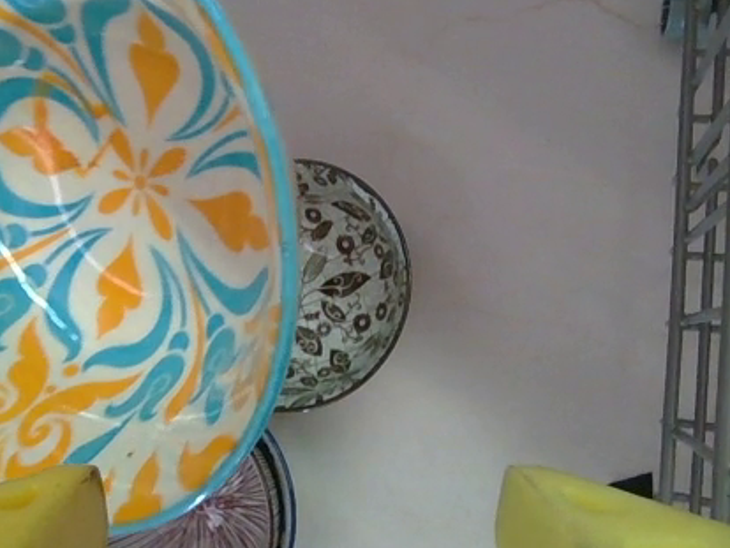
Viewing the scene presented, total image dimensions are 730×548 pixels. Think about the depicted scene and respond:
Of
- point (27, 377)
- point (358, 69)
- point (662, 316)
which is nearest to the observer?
point (27, 377)

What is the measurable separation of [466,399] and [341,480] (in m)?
0.077

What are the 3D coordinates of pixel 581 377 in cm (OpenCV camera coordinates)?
(10.0, 4.8, 33.5)

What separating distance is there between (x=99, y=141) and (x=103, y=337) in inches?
1.76

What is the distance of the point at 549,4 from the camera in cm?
36.0

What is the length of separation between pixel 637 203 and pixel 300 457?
0.684 feet

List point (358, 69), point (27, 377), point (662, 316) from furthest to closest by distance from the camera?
point (358, 69) → point (662, 316) → point (27, 377)

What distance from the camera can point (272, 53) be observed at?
15.64 inches

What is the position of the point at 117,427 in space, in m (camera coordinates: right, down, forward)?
(-0.053, 0.033, 0.145)

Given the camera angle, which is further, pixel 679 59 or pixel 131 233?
pixel 679 59

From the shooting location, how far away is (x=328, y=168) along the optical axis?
12.56 inches

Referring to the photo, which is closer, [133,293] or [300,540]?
[133,293]

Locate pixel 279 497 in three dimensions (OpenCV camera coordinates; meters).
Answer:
(-0.038, 0.100, 0.309)

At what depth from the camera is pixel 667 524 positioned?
3.06 inches

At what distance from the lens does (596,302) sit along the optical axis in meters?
0.337

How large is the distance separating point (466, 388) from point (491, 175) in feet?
0.352

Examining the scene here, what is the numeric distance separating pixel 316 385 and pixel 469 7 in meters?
0.213

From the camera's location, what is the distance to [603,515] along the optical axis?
0.080 m

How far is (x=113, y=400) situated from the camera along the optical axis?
0.488 feet

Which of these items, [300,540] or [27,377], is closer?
[27,377]

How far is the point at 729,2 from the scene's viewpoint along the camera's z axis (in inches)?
11.79

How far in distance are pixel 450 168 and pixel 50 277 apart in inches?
9.57

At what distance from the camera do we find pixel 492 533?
1.106ft
